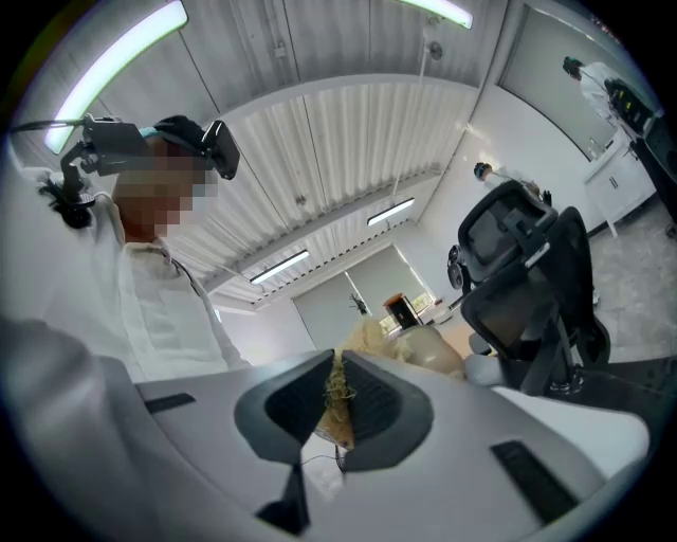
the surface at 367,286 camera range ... 4.17 metres
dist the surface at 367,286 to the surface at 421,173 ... 3.01 metres
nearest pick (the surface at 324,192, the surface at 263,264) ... the surface at 324,192
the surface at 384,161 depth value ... 2.24 metres
